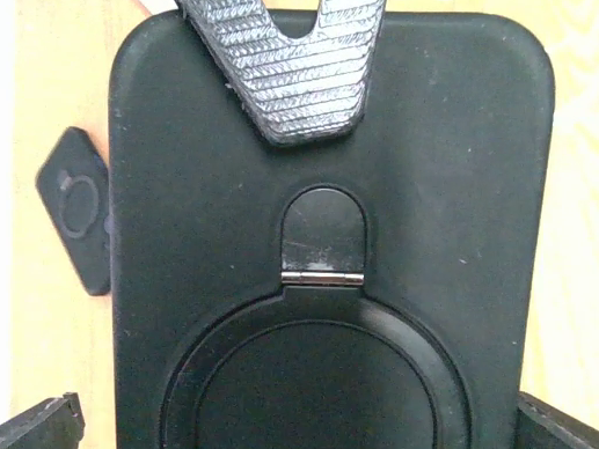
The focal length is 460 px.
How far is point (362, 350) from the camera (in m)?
0.08
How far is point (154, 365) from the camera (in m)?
0.08
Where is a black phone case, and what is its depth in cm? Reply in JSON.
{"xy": [331, 210], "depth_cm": 7.9}
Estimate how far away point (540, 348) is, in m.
0.22
